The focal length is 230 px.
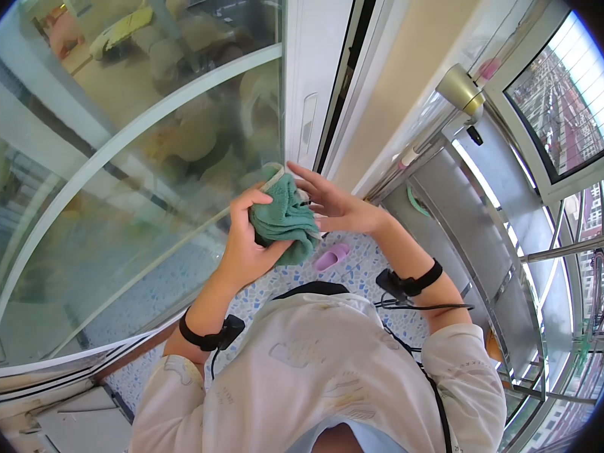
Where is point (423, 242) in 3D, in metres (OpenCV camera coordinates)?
(0.676, 0.090, 1.164)

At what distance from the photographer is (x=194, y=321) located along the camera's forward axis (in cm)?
28.8

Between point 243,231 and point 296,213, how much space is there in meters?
0.066

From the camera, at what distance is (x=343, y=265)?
1.439 m

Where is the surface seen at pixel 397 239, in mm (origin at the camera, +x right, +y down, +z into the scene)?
(147, 20, 334)

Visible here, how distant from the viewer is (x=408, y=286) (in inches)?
13.68

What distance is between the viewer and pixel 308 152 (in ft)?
1.481

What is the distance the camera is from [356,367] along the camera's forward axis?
250 millimetres

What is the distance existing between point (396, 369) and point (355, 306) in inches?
10.09

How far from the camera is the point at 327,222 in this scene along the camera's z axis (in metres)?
0.309

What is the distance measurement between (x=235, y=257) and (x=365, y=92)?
36.3cm

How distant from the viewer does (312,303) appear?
459 millimetres

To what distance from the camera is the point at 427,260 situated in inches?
12.93

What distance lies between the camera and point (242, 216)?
24.4 centimetres

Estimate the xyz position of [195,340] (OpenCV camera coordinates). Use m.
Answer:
(-0.162, 0.178, 0.301)
